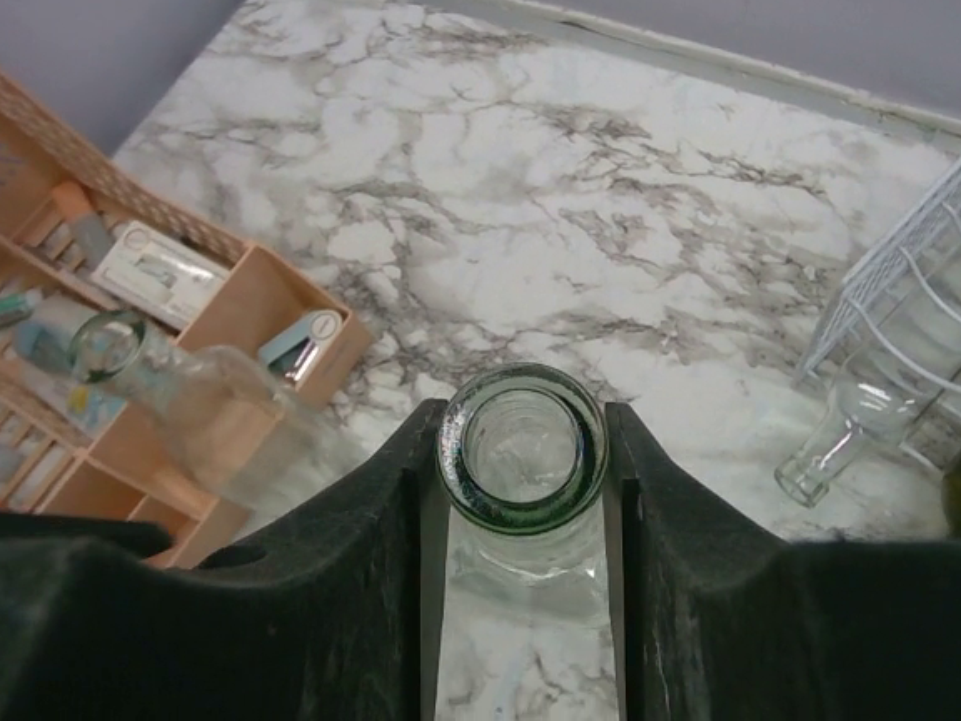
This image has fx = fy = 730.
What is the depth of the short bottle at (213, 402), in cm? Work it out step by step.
Real span ≈ 5.1 cm
Opposite edges: (171, 453), (252, 357)
Apparent span = √((252 − 171)² + (453 − 357)²) = 126 px
Depth = focal length × real span ÷ apparent span = 730 × 5.1 ÷ 126 = 29.5 cm
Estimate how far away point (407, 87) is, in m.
0.638
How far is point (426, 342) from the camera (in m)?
0.529
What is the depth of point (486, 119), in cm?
61.4
